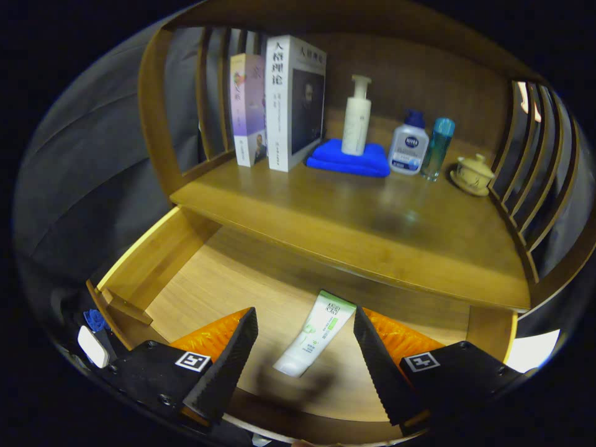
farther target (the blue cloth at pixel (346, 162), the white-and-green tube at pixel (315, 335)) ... The blue cloth
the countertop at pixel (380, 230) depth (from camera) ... 0.21 m
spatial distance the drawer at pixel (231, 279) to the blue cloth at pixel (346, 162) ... 0.28 m
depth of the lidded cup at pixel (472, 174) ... 0.25 m
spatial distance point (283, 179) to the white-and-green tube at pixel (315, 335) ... 0.25 m
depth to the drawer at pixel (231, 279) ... 0.30 m
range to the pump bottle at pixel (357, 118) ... 0.29 m
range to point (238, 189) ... 0.28 m
